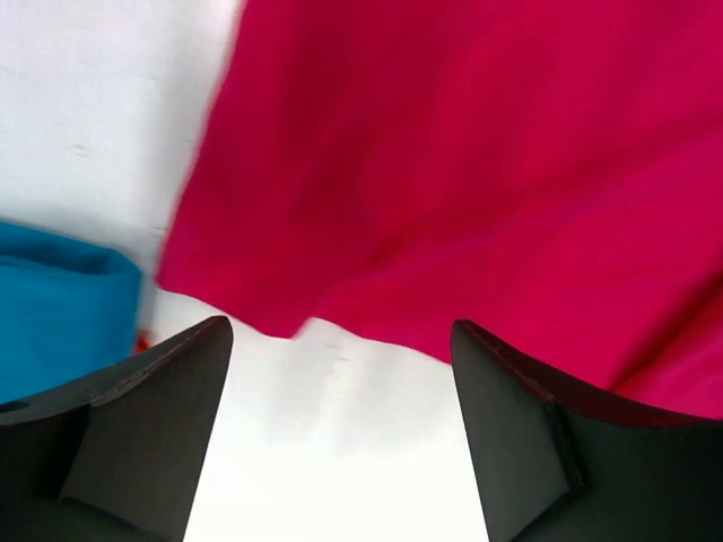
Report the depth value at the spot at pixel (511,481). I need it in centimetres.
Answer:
9.3 centimetres
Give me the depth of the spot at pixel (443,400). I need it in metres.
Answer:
0.254 metres
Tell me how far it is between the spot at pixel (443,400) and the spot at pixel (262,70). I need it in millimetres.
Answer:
193 millimetres
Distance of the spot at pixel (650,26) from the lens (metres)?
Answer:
0.160 metres
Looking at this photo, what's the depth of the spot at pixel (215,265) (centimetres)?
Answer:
20.2 centimetres
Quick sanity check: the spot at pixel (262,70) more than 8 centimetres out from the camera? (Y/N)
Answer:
Y
